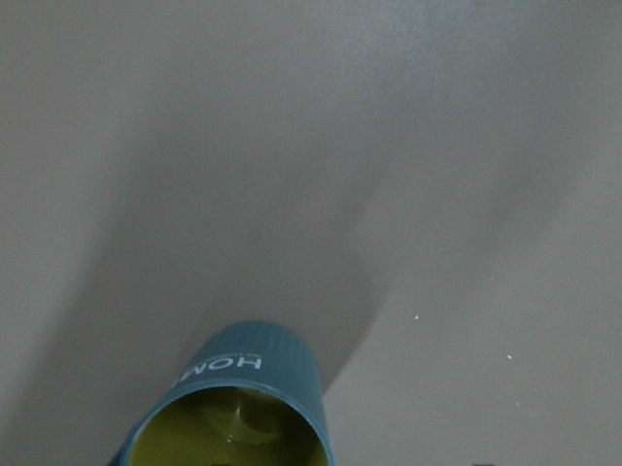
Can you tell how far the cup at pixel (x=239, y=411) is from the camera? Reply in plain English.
Estimated at 10.5 inches.
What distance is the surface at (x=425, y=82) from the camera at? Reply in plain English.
It's 10.1 inches away.
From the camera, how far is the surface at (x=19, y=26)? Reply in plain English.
It's about 9.9 inches away.
